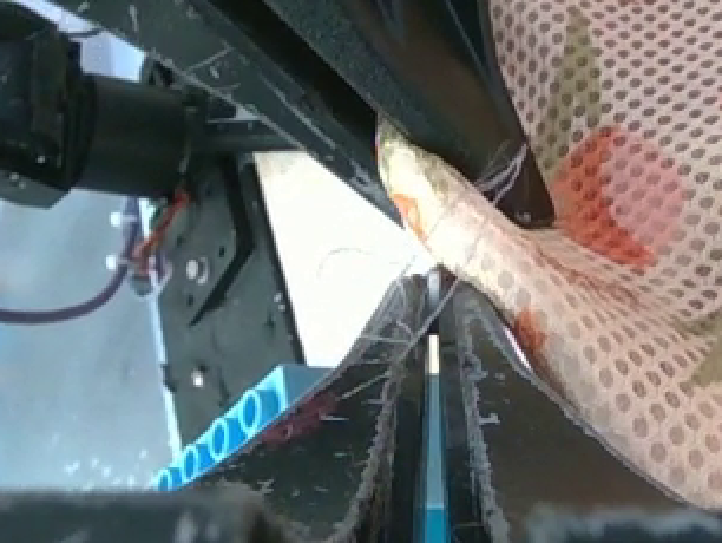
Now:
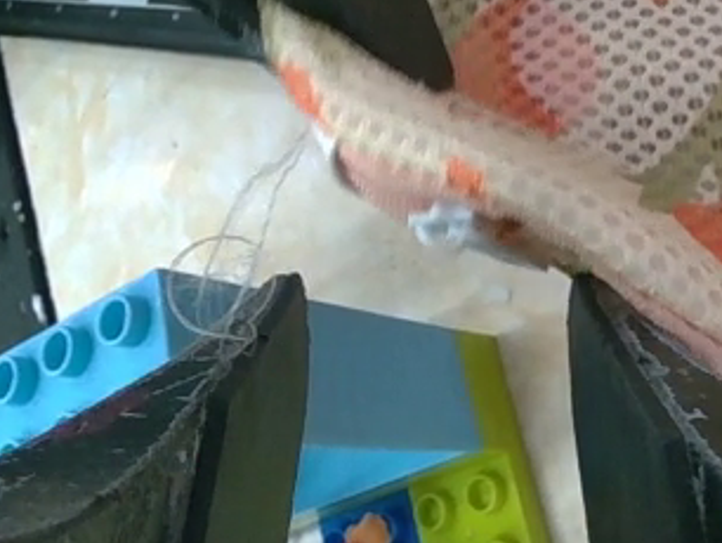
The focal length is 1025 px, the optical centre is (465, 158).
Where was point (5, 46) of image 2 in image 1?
[258, 159]
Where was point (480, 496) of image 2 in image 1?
hidden
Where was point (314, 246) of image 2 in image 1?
hidden
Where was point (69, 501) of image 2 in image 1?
on the gripper
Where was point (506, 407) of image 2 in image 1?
hidden
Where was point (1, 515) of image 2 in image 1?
on the gripper
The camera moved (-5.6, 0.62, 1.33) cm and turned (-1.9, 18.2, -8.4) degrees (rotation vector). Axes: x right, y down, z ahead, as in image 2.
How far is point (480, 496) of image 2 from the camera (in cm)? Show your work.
Same point in image 1: hidden, so can't triangulate
Depth by eye: about 25.4 cm
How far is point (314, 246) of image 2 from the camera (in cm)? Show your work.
Same point in image 1: hidden, so can't triangulate
Depth by eye: about 31.7 cm
